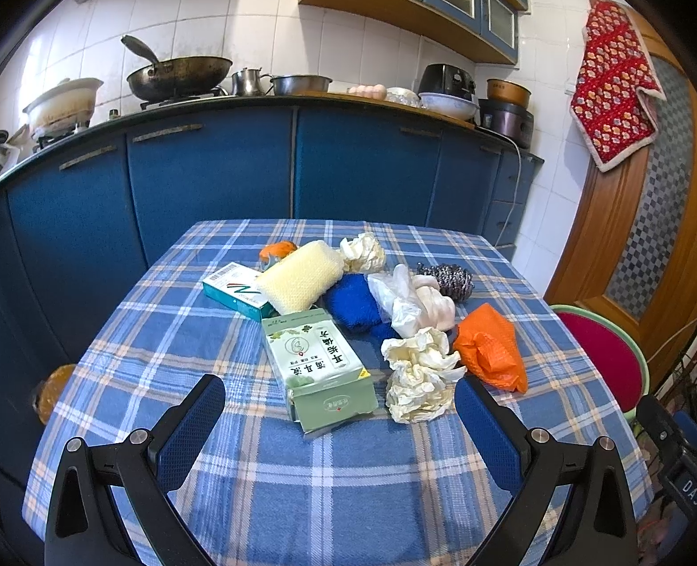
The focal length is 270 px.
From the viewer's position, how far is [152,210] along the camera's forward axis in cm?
47.4

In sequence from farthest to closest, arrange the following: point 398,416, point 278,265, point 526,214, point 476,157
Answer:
point 526,214
point 476,157
point 278,265
point 398,416

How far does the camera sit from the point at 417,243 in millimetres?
439

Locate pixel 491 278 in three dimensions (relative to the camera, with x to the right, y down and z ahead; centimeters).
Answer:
(20.8, -0.8, 36.2)

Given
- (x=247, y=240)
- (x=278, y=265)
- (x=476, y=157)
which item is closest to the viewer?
(x=278, y=265)

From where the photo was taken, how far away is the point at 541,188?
111.1 centimetres

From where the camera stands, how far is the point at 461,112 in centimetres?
73.0

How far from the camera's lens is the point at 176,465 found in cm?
5.6

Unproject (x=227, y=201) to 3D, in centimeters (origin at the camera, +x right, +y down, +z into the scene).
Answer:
(-27.1, -18.9, 56.1)

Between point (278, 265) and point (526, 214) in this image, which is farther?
point (526, 214)

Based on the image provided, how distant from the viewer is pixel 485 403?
0.267 feet

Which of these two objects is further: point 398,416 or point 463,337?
point 463,337

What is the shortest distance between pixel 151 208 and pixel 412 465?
0.640 m

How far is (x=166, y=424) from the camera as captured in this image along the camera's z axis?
0.063 meters

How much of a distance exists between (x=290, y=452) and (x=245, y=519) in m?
0.056

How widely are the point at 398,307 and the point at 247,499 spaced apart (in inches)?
6.55

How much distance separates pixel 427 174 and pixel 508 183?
0.549 m

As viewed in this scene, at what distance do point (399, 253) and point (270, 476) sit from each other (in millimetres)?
338

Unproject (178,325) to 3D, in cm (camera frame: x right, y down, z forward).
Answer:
(-17.1, 4.1, 23.5)

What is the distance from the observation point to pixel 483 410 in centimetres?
7.9

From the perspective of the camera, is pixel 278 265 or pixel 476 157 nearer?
pixel 278 265

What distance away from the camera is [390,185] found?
75.5cm

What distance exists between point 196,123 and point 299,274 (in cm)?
46.0
